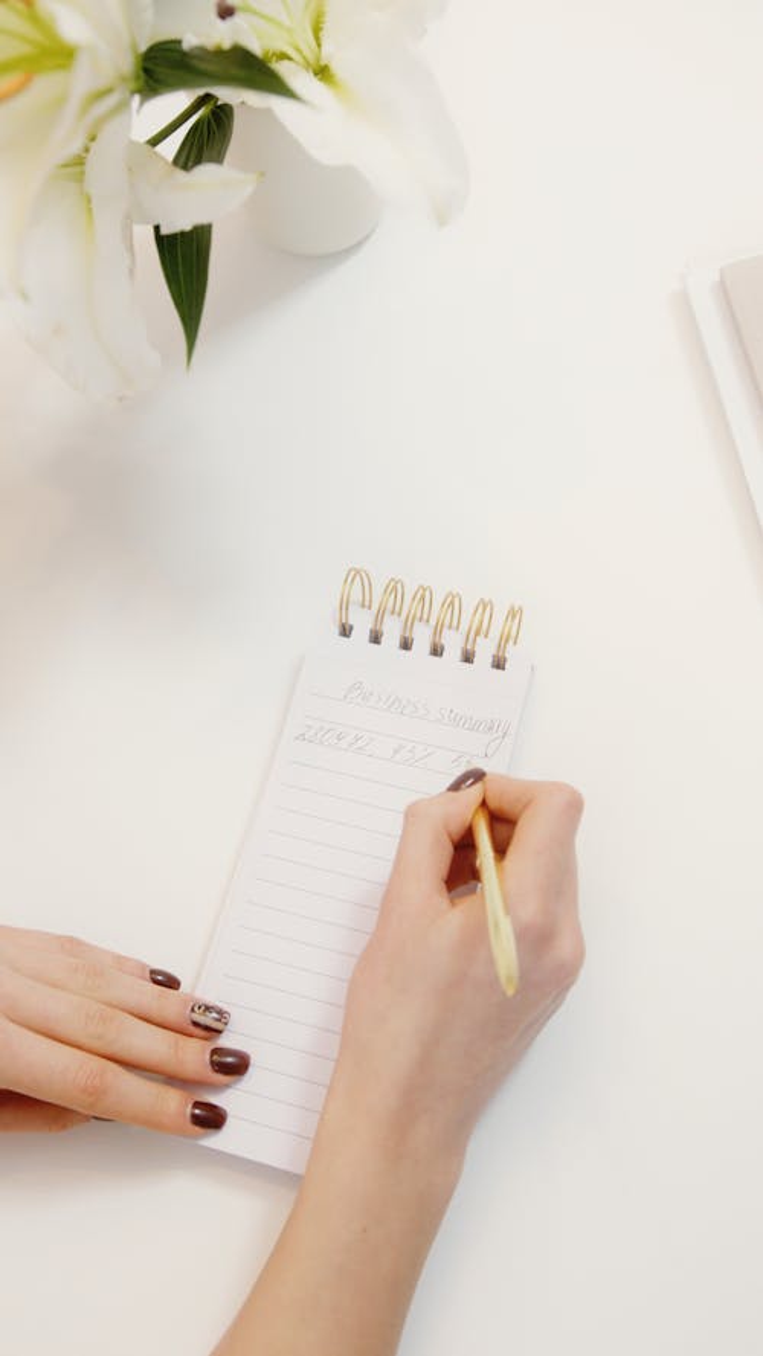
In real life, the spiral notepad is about 194 mm long.
